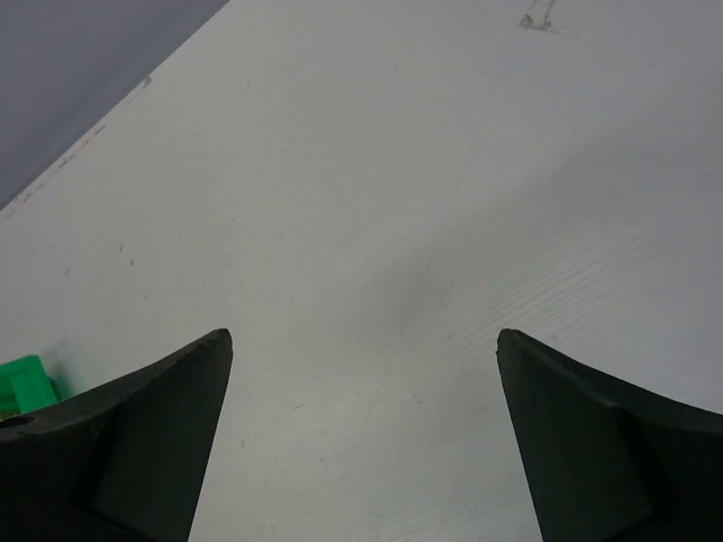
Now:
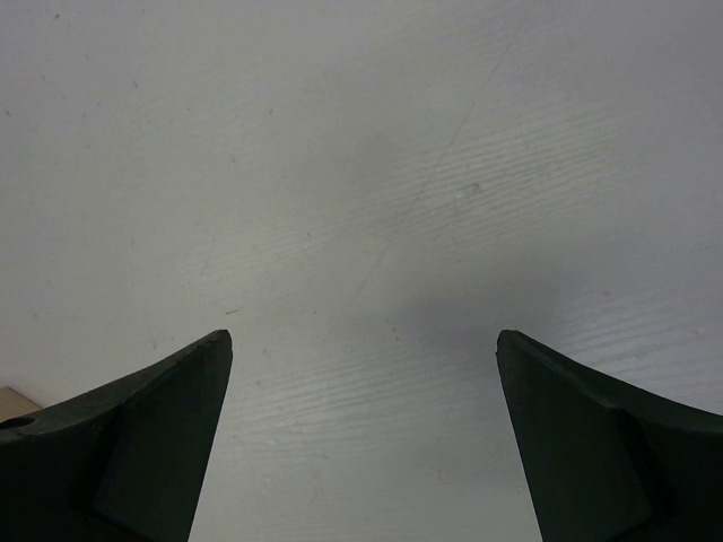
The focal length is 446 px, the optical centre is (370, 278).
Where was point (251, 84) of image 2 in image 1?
[302, 250]
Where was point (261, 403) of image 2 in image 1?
[325, 478]
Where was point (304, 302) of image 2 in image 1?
[350, 388]
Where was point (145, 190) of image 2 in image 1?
[235, 330]
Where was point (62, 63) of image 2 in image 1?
[183, 259]
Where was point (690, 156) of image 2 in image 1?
[581, 240]
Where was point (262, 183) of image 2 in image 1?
[314, 310]
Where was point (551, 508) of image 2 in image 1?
on the gripper
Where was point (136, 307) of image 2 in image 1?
[229, 417]
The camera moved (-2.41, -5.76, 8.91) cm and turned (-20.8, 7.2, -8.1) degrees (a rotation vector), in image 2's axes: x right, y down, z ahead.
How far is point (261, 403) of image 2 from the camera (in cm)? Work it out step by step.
In image 1: (325, 478)
Lens distortion: small
Corrected for the turn = (325, 478) rotated by (20.8, -7.2, 8.1) degrees = (258, 295)
Shift in y = 295 - 403 = -108 px
Pixels from centre = 295 - 278 = 17 px
Depth = (focal length * move down - pixels from centre * move ahead) / shift = (446 * (-5.76) - 17 * 8.91) / (-108) = (-2568.96 - 151.47) / (-108) = -2720.43 / (-108) = 25.2 cm
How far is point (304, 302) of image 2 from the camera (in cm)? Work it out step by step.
In image 1: (350, 388)
Lens distortion: small
Corrected for the turn = (350, 388) rotated by (20.8, -7.2, 8.1) degrees = (290, 216)
Shift in y = 216 - 302 = -86 px
Pixels from centre = 216 - 278 = -62 px
Depth = (focal length * move down - pixels from centre * move ahead) / shift = (446 * (-5.76) - (-62) * 8.91) / (-86) = (-2568.96 - (-552.42)) / (-86) = -2016.54 / (-86) = 23.4 cm
